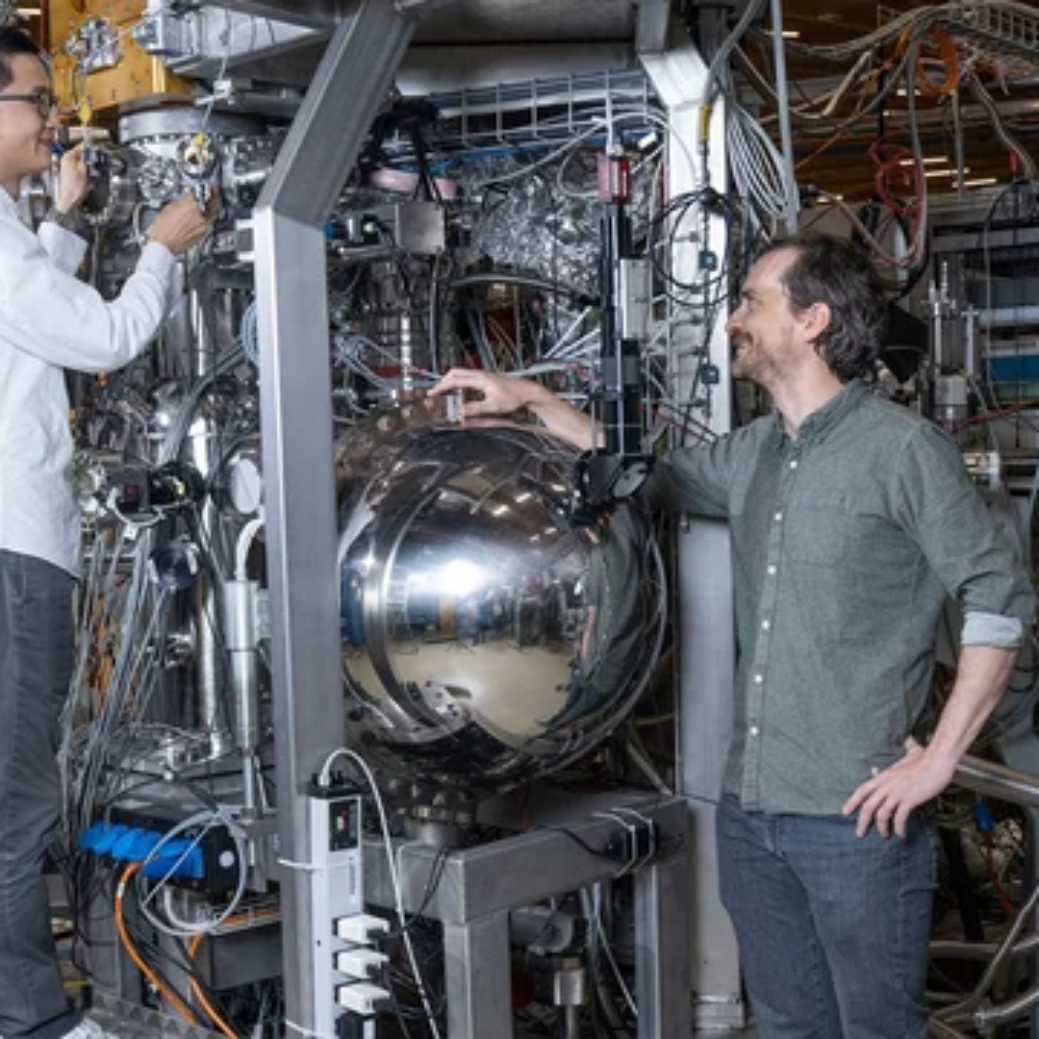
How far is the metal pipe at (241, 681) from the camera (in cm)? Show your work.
Edges: (243, 578), (246, 809)
Actual size ≈ 32.9 cm
Size in pixels = √((246 − 243)² + (809 − 578)²) = 231 px
Focal length ≈ 1770 px
Distance = focal length × actual size / size in pixels = 1770 × 32.9 / 231 = 252.1 cm
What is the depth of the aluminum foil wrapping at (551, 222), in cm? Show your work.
Edges: (475, 216), (654, 216)
Actual size ≈ 28.9 cm
Size in pixels = 654 − 475 = 179 px
Distance = focal length × actual size / size in pixels = 1770 × 28.9 / 179 = 285.8 cm
